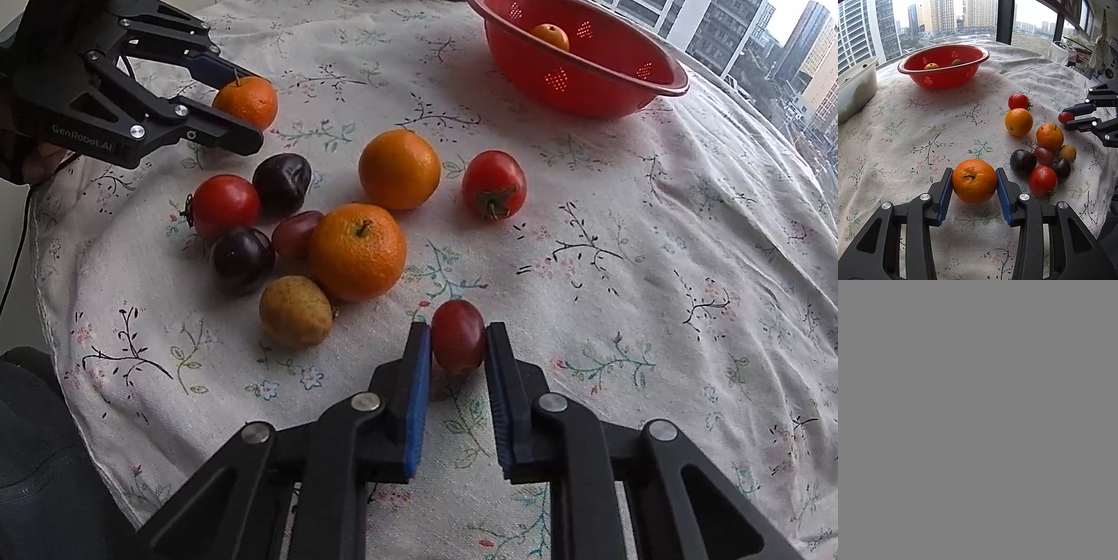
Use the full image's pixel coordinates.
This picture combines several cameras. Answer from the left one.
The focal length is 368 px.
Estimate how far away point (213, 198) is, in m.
0.128
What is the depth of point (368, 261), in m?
0.129
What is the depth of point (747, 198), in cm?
26.0
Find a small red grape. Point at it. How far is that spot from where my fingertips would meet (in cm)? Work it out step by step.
Where the fingertips would meet: at (457, 341), depth ≈ 12.9 cm
Small red grape: at (458, 336), depth ≈ 11.1 cm
Forward = object depth - fingertip depth = 11.1 - 12.9 = -1.8 cm
Right of the fingertips ≈ 0.0 cm
Down from the fingertips ≈ -0.6 cm
Distance = √(forward² + right² + down²) = √((-1.8)² + 0.0² + (-0.6)²) = 1.9 cm
